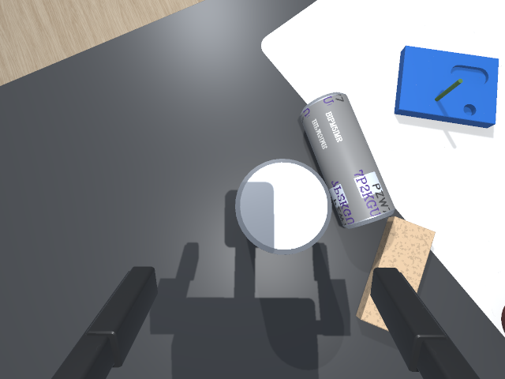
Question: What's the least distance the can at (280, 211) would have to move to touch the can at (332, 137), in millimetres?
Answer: 22

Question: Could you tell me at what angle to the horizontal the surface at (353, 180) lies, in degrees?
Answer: 18

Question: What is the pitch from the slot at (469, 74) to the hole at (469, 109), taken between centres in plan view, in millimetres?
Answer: 42

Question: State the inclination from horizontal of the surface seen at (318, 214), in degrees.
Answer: 0

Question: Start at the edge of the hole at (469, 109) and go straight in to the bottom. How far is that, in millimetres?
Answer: 7

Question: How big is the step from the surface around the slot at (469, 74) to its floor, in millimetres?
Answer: 4

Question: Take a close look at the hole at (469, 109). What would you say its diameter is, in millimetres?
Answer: 14

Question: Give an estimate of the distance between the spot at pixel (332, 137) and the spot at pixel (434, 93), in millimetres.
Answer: 146

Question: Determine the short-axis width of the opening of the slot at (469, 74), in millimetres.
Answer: 21

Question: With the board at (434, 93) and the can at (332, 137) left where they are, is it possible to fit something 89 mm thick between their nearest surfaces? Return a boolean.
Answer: False

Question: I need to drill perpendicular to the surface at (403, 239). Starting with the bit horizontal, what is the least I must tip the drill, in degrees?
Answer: 90

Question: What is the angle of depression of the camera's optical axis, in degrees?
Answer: 81

